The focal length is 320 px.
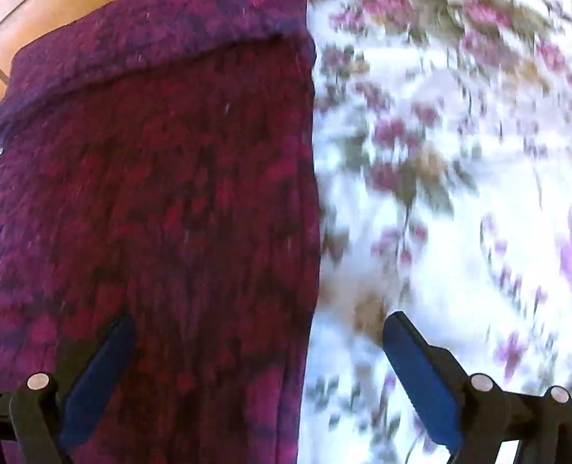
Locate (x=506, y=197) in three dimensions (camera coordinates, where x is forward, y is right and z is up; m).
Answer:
(0.125, 0.106, 0.016)

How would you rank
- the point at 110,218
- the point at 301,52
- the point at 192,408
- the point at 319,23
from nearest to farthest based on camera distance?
the point at 192,408 < the point at 110,218 < the point at 301,52 < the point at 319,23

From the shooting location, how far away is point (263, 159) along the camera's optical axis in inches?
5.71

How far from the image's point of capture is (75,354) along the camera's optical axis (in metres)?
0.075

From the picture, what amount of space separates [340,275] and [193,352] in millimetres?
65

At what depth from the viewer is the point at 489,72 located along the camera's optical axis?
0.552 ft

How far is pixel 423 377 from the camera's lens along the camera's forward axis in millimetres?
81

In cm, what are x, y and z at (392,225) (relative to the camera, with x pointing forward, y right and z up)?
(13.1, 4.6, 0.3)

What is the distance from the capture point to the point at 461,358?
10.1cm

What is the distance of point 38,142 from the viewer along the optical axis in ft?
0.726

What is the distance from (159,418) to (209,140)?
0.135 meters

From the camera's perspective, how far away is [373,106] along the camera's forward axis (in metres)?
0.167

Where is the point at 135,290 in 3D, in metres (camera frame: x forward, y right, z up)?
(0.130, -0.067, -0.026)

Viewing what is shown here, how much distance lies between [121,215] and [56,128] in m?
0.158

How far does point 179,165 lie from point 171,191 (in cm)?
1.7

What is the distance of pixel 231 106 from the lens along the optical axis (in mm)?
169

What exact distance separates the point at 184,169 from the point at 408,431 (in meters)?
0.154

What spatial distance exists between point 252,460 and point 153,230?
108 mm

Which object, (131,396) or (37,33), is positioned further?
(37,33)

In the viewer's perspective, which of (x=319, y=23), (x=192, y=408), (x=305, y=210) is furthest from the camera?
(x=319, y=23)

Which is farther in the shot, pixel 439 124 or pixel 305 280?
pixel 439 124

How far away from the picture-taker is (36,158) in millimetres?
210

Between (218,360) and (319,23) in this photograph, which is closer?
(218,360)
